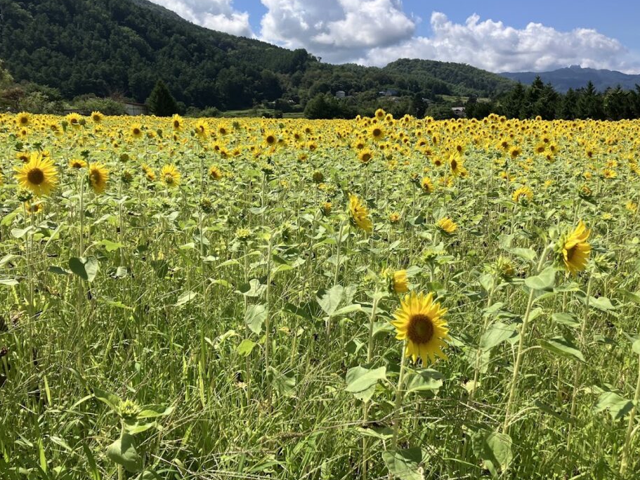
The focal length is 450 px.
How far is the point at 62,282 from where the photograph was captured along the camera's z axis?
288 centimetres

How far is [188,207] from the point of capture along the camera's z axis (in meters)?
4.18

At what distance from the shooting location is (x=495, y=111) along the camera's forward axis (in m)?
26.7

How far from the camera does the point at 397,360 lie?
2252 millimetres

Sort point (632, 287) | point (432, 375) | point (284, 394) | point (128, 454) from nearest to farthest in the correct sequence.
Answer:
point (128, 454) < point (432, 375) < point (284, 394) < point (632, 287)

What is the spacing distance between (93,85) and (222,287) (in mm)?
83800

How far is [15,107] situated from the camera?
27.8m

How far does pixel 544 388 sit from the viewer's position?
2.24m

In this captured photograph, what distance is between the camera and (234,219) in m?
3.09

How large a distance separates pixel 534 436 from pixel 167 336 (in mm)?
1802

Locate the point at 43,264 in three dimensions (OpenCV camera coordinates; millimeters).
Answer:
(-1745, 155, 2824)

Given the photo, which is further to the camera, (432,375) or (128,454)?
(432,375)

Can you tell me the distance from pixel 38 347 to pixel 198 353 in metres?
0.77

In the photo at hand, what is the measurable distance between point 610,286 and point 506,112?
79.4 ft

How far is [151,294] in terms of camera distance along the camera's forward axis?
2616mm

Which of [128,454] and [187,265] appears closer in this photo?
[128,454]

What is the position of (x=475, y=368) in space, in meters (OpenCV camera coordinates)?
(0.63, 0.52, 1.84)

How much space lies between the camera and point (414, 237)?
164 inches

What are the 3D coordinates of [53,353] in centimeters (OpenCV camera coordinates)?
(-128, 54, 214)

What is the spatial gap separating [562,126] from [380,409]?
12.0m

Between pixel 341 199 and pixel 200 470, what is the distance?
356cm

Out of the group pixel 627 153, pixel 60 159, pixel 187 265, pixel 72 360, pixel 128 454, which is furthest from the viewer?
pixel 627 153

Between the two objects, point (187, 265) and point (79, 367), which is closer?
point (79, 367)
